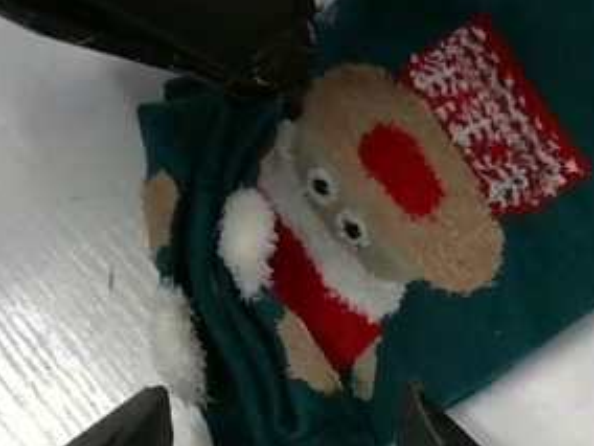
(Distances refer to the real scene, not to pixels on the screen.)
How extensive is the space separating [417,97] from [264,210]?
0.132ft

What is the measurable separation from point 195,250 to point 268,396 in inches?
1.24

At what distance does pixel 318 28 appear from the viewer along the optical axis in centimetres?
17.9

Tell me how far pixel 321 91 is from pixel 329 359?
0.056 meters

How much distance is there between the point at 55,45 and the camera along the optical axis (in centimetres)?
19.0

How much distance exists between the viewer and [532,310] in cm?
15.9

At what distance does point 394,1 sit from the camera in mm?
178

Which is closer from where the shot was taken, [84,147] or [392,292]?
[392,292]

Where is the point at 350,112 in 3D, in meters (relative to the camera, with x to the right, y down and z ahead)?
(0.011, -0.022, 0.172)

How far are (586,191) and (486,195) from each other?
20 millimetres

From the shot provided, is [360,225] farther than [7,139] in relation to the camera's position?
No

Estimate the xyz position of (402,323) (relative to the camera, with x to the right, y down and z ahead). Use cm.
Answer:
(2.1, 2.0, 16.0)

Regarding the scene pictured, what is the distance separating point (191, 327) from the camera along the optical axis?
0.154 m

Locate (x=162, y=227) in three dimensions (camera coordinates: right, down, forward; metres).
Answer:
(-0.026, 0.001, 0.162)

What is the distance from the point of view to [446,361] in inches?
6.22

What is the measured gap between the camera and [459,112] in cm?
17.1

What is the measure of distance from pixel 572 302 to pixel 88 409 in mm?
100

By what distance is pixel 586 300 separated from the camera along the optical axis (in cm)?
15.9

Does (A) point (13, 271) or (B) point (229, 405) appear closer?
(B) point (229, 405)

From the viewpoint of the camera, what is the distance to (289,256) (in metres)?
0.163
